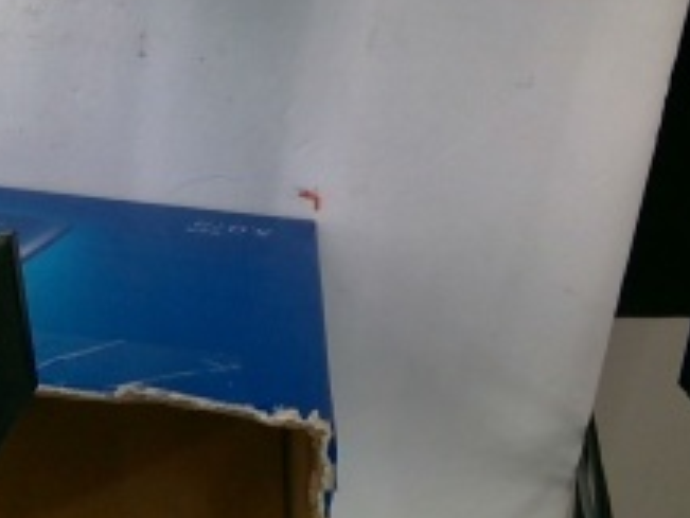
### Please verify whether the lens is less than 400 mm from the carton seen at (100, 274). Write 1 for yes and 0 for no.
1

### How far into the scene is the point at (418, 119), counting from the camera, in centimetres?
29.3 cm

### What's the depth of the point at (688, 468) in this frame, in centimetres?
109.9 cm

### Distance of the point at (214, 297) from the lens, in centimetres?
20.1 cm

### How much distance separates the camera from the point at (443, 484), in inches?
13.7 in

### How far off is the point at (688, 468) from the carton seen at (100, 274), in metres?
1.120 m

